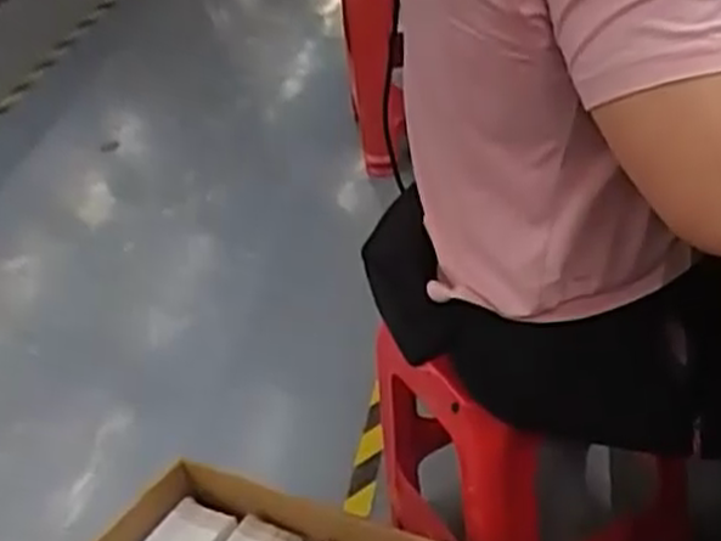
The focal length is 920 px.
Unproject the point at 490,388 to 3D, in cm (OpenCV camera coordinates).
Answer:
(13.4, 12.0, 91.5)

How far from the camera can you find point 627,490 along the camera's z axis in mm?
1302

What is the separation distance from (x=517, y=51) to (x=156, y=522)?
0.835 m

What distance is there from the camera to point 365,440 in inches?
62.97

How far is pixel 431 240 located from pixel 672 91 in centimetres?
40.3

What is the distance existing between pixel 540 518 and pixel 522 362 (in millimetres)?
602

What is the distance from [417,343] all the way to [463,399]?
90 millimetres

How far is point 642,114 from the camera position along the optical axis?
21.36 inches

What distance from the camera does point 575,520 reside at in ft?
4.422

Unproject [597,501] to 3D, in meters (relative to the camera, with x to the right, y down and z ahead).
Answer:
(0.360, 0.350, 1.327)

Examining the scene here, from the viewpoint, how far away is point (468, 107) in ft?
2.515

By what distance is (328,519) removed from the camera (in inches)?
45.48

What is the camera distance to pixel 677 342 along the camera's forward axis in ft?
2.587

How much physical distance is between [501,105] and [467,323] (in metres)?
0.231

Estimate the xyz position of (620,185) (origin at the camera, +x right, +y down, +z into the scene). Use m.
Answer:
(0.207, -0.068, 0.710)

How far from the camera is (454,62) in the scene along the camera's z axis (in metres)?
0.739

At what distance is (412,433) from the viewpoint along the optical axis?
1372 millimetres
